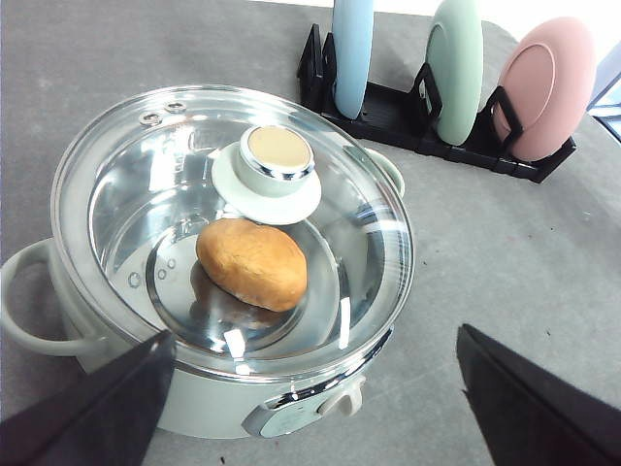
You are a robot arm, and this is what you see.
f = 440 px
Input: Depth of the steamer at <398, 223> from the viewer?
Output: 35.0 cm
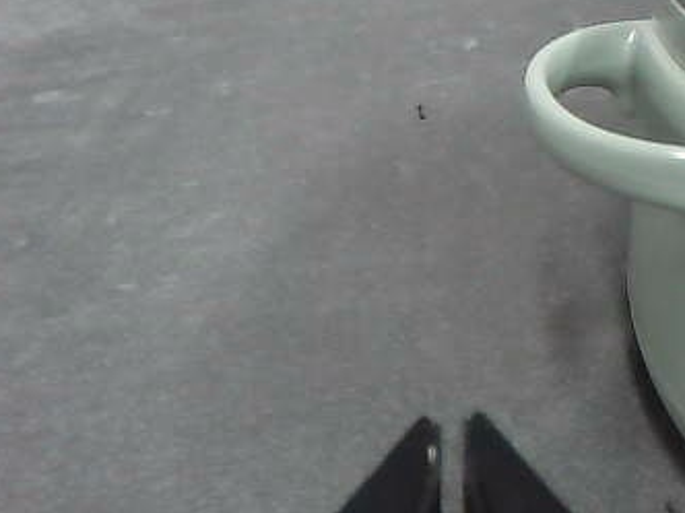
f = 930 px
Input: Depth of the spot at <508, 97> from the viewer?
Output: 47.8 cm
